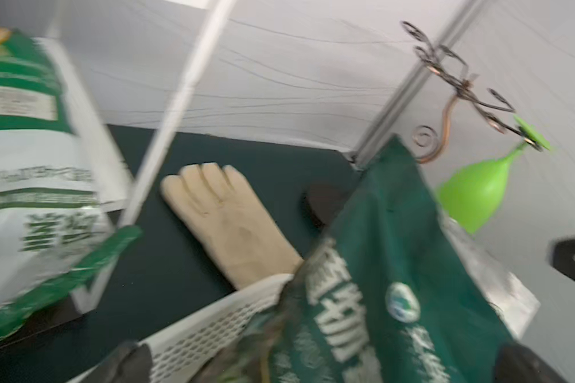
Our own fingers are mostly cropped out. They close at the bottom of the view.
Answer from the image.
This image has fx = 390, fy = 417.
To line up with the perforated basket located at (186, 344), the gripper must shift left.
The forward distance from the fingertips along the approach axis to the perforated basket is one hundred eighty-six millimetres.
